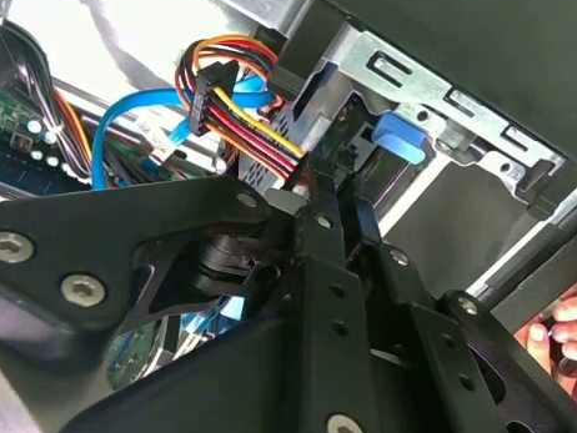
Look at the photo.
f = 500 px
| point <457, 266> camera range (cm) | 20.2 |
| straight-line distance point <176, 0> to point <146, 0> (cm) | 1.6 |
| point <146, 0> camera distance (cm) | 27.2 |
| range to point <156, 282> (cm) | 10.1 |
